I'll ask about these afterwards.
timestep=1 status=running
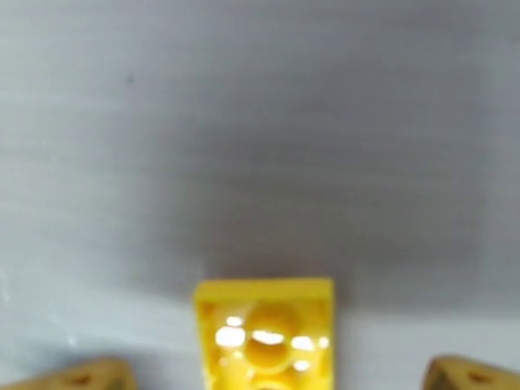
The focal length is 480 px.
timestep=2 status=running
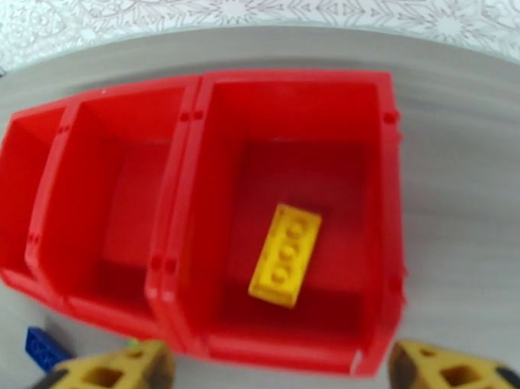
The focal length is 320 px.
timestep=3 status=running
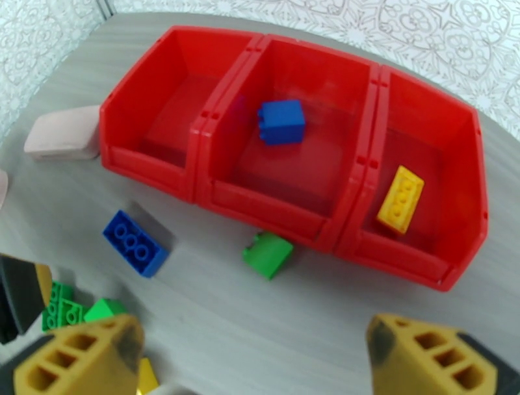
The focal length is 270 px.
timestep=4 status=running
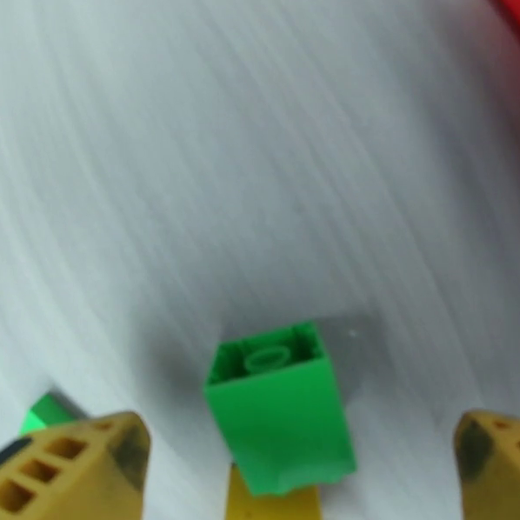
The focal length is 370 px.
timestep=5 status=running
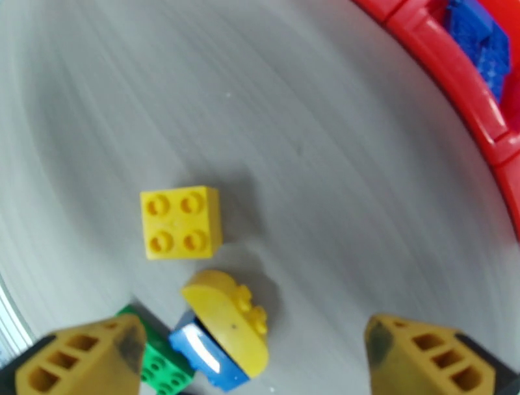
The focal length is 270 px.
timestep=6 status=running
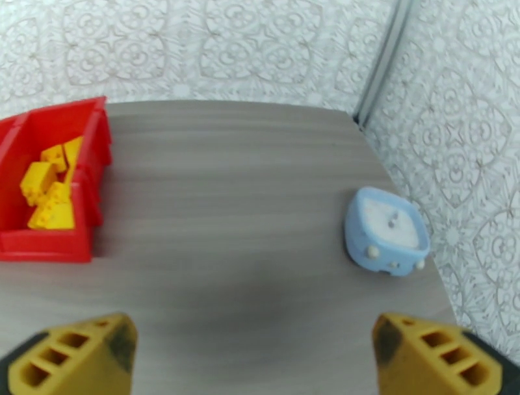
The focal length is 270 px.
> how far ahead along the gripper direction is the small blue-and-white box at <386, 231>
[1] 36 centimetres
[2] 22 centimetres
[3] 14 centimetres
3
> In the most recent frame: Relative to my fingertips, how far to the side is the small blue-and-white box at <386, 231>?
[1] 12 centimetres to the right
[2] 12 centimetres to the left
1
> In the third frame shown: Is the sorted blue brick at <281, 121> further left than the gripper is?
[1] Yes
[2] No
2
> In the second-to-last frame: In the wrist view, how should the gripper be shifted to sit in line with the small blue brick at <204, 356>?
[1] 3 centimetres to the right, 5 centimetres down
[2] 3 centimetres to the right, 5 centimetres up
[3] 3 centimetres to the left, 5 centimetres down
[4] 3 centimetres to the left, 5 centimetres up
3
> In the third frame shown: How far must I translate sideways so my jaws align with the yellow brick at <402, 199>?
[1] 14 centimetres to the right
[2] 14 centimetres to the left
1
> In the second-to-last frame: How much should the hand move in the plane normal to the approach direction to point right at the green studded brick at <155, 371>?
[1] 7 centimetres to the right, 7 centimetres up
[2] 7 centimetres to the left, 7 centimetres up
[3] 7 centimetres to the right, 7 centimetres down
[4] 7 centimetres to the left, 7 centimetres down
4
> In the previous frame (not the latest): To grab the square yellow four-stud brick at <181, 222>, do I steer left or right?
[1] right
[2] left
2
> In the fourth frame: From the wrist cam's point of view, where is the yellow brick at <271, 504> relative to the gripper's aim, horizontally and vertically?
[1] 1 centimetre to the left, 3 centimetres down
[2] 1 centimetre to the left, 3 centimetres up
1
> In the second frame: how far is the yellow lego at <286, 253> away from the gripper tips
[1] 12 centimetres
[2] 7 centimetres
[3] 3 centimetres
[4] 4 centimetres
1
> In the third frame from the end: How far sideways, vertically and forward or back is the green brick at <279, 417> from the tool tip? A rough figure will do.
1 centimetre to the left, 1 centimetre up, 0 centimetres back
